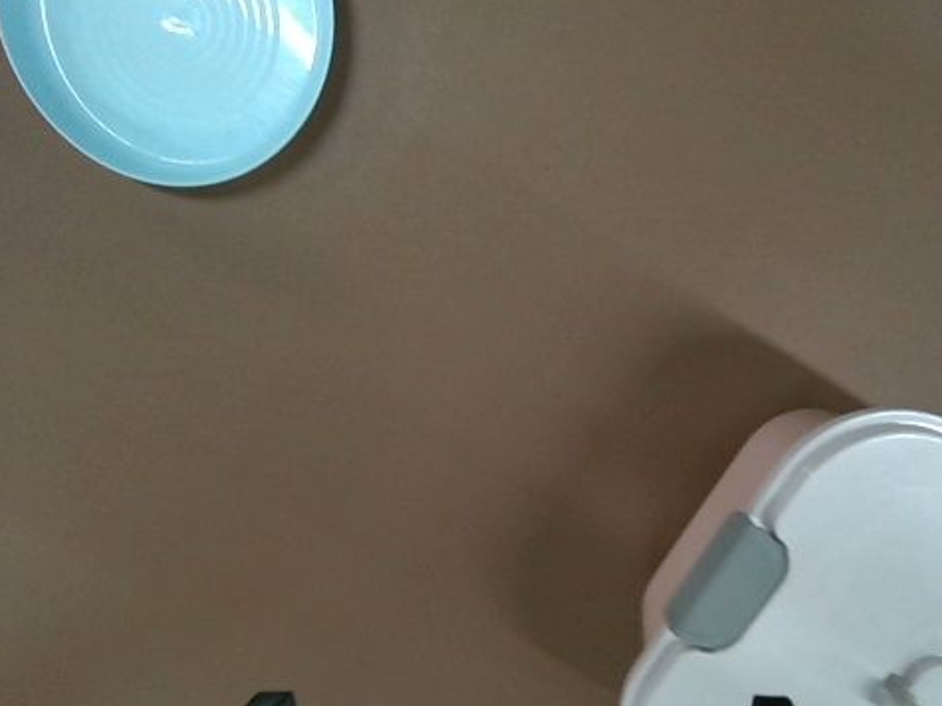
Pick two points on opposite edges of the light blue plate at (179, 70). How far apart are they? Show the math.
Actual span ≈ 17.2 cm
Opposite edges: (16, 74), (326, 74)
Span in pixels = 326 - 16 = 310 px
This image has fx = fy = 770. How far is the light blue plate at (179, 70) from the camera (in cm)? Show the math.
Distance from the camera = focal length × actual span / span in pixels = 770 × 17.2 / 310 = 42.7 cm
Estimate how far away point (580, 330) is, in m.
0.48
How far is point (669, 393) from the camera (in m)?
0.49
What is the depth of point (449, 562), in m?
0.52
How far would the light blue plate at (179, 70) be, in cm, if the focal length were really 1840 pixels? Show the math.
Distance from the camera = focal length × actual span / span in pixels = 1840 × 17.2 / 310 = 102.1 cm
